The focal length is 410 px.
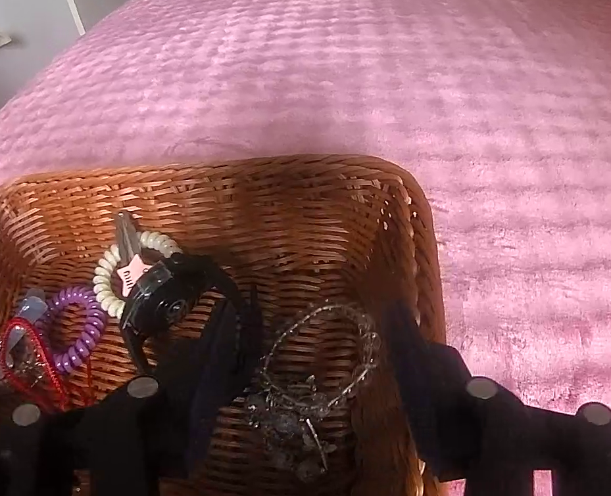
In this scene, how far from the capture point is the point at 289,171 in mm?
200

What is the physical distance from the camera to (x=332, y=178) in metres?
0.20

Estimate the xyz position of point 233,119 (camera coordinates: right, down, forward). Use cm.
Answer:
(-6.3, -11.0, 33.7)

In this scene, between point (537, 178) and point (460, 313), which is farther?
point (537, 178)

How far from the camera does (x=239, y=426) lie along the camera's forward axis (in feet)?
0.56

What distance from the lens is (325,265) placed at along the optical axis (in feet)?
0.73

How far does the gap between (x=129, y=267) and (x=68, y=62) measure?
1.883ft

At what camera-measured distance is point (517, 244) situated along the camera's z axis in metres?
0.22

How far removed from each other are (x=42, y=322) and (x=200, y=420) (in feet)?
0.57

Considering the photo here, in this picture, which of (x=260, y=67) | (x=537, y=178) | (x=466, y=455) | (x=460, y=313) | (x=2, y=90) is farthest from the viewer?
(x=2, y=90)

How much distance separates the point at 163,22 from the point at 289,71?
0.36 meters

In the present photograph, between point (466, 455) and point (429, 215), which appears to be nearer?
point (466, 455)

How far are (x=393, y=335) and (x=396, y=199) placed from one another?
3.42 inches

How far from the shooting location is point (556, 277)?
0.656 feet

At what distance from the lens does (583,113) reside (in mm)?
289

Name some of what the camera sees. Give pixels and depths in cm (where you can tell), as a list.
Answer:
- red cord bracelet (33, 352)
- purple coil band (79, 319)
- pink star (135, 272)
- clear beaded bracelet (316, 378)
- wicker basket (209, 173): 20.8 cm
- black watch (164, 299): 17.2 cm

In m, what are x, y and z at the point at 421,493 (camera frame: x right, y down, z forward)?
(0.033, 0.073, 0.100)

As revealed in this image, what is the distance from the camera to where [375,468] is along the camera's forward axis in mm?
136
